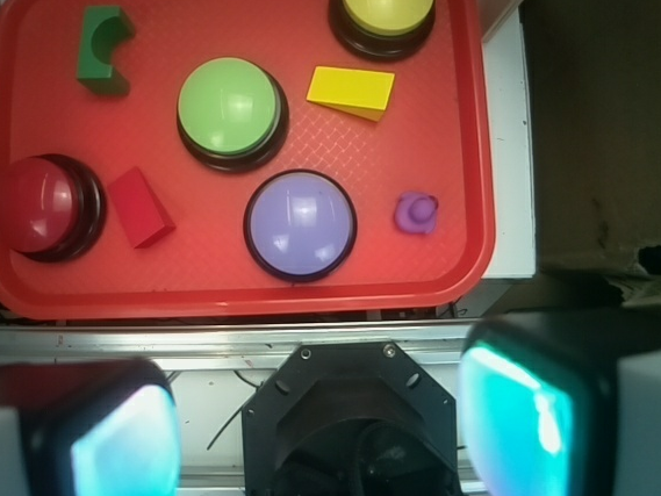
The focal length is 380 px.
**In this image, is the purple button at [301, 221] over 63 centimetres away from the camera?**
No.

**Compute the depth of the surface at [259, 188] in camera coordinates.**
Approximately 27.1 centimetres.

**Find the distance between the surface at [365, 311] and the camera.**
Approximately 29.0 centimetres.

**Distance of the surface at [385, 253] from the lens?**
Approximately 29.5 centimetres.

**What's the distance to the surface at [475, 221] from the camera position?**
Approximately 29.4 centimetres.

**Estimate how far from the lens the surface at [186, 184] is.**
Approximately 28.9 centimetres.

